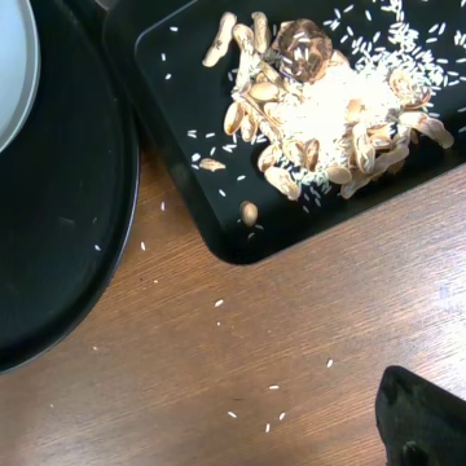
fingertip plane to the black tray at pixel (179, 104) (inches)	9
